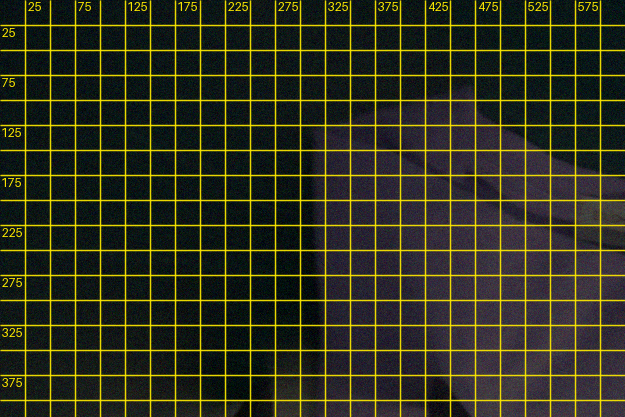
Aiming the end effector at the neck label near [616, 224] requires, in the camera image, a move up.
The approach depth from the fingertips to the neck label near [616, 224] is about 4 cm.
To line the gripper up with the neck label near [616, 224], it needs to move 10 cm right.
